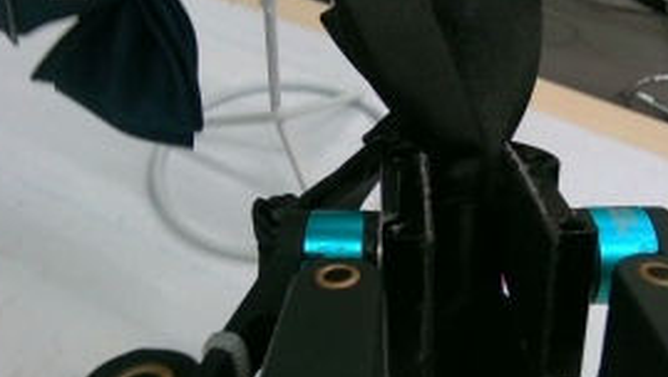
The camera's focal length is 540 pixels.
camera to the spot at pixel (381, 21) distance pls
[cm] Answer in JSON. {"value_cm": 10.4}
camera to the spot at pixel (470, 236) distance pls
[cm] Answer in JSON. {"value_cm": 9.6}
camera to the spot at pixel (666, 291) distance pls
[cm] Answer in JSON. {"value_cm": 6.2}
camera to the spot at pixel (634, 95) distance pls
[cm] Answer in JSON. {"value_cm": 130.4}
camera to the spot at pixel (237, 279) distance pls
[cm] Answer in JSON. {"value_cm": 25.6}
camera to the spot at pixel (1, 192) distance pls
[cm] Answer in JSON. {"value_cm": 29.1}
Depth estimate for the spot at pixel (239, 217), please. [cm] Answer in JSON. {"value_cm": 28.0}
